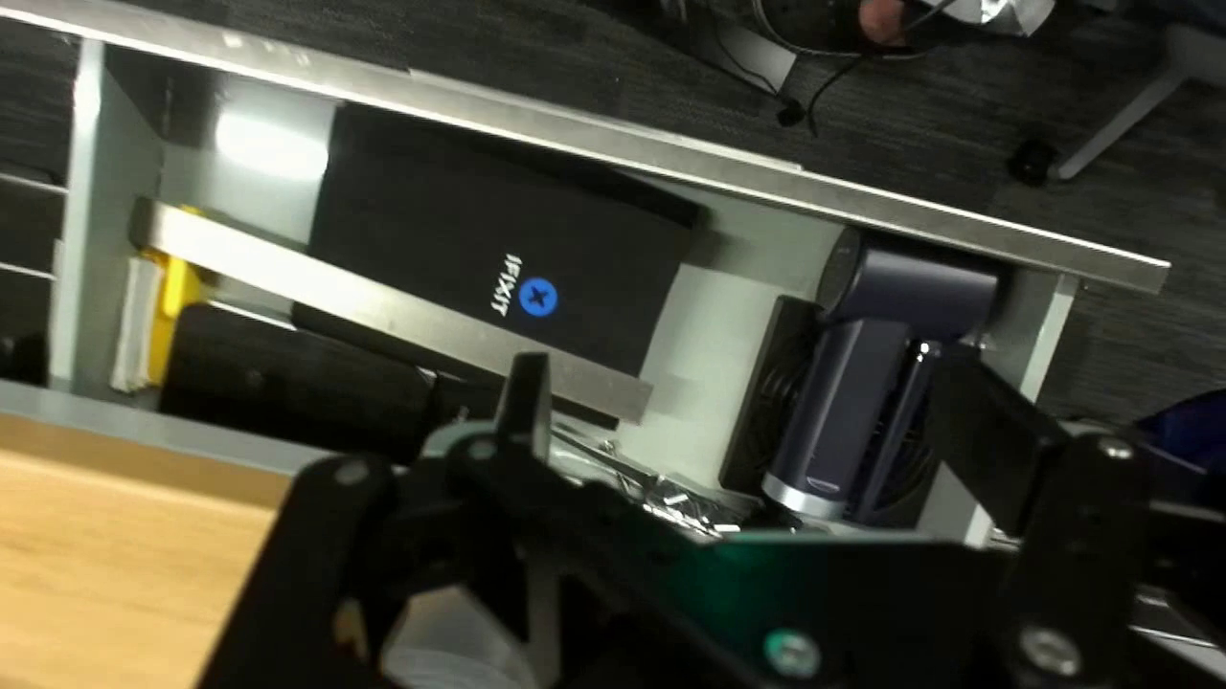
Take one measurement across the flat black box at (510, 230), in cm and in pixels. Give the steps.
Real size: about 20.6 cm
Edges: (329, 164), (668, 289)
Size in the image = sqrt((668 - 329)^2 + (289 - 164)^2) = 361 px
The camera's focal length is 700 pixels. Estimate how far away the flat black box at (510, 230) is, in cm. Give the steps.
Depth = focal length * real size / size in the image = 700 * 20.6 / 361 = 39.9 cm
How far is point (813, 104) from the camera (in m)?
1.206
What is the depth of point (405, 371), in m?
0.425
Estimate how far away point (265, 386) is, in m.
0.428
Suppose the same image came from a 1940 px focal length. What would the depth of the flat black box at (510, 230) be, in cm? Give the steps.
Depth = focal length * real size / size in the image = 1940 * 20.6 / 361 = 110.7 cm
